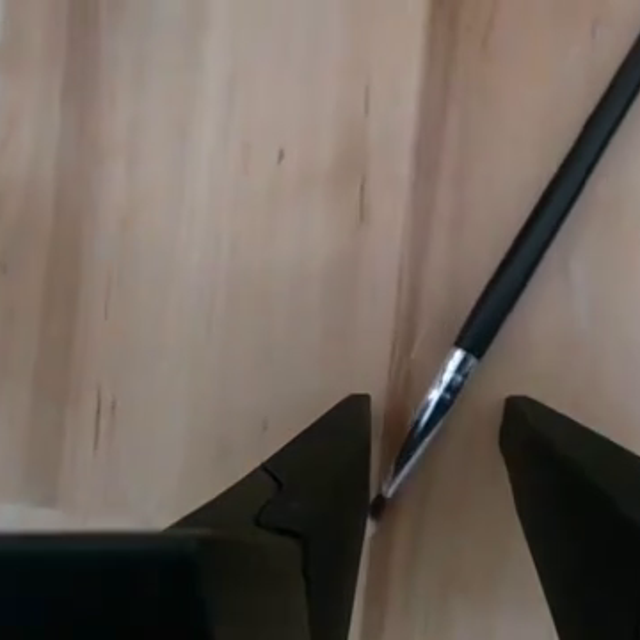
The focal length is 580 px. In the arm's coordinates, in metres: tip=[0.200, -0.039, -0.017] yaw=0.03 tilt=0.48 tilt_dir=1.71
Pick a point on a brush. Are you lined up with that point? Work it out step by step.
Brush: pixel (537, 251)
Where the gripper would land: (443, 425)
Offset right in the image: about 0.017 m
Offset up in the image: about 0.032 m
Image right, in the arm's axes = (cos(yaw), sin(yaw)) = (cos(0.03), sin(0.03)) = (1.000, 0.030)
Image up, in the arm's axes = (-sin(yaw), cos(yaw)) = (-0.030, 1.000)
Move = offset right * image right + offset up * image up = 0.017 * (1.000, 0.030) + 0.032 * (-0.030, 1.000) = (0.016, 0.033) m
Goal = tip + move = (0.200, -0.039) + (0.016, 0.033) = (0.216, -0.006) m
Length of the move = sqrt(0.016^2 + 0.033^2) = 0.037 m
Lined up (within 0.02 m)? 0.037 >= 0.02, so no
